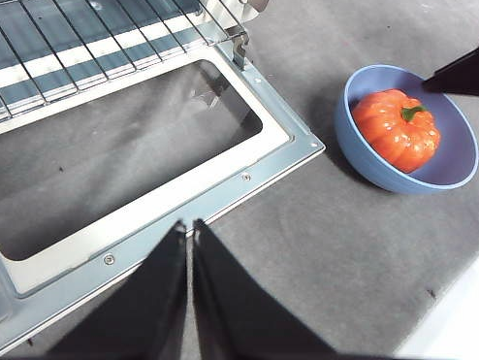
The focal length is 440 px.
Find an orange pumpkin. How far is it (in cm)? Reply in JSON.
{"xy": [393, 121], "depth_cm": 39.8}
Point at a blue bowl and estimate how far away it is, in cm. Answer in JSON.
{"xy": [453, 163], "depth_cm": 41.0}
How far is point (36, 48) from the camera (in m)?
0.40
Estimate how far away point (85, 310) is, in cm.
29.4
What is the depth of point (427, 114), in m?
0.41
